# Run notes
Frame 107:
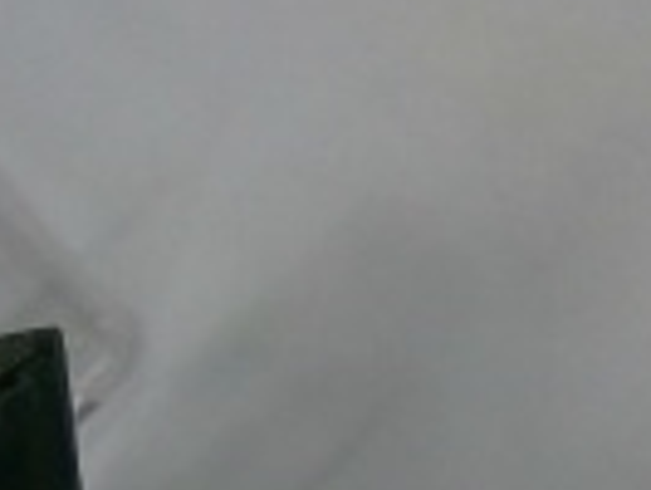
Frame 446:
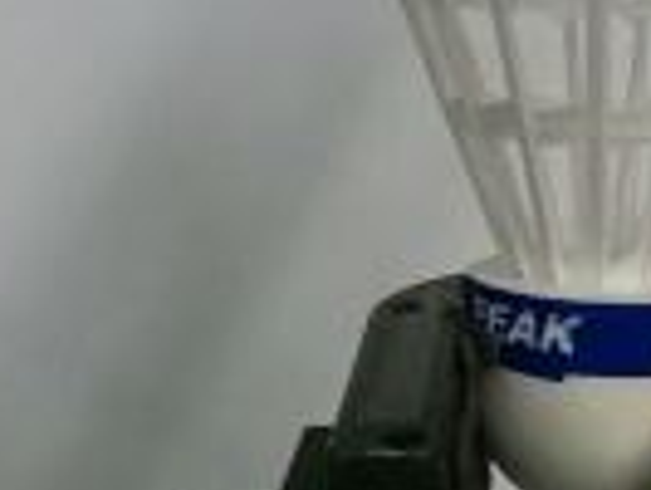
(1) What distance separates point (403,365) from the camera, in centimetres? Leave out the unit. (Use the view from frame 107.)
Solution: 18.9
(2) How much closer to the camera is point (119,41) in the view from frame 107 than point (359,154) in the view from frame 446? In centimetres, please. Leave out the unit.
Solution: 4.8
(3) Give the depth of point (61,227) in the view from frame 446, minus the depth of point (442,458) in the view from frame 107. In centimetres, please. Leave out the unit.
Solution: 9.9
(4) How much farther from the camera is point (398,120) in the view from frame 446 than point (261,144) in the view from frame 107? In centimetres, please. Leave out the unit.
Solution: 6.3
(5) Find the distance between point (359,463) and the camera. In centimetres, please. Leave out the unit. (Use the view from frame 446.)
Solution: 7.4
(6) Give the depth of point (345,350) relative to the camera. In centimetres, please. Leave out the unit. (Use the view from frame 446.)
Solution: 26.8
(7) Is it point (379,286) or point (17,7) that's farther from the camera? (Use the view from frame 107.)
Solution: point (17,7)
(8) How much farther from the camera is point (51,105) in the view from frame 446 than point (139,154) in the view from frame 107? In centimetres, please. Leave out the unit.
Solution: 6.9
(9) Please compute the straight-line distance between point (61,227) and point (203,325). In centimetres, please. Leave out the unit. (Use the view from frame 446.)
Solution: 4.3
